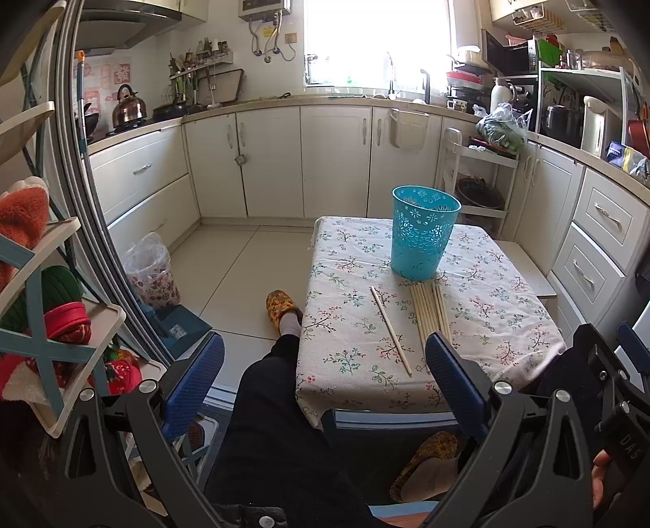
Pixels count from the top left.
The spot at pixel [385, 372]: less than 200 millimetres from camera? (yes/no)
No
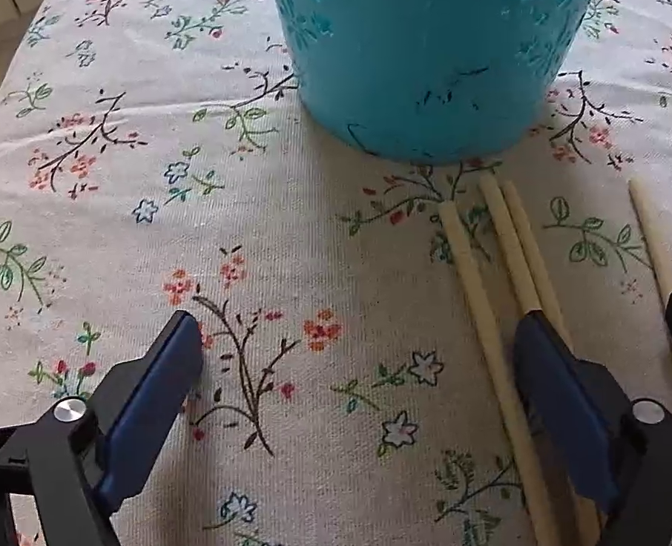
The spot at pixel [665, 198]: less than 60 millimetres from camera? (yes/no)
No
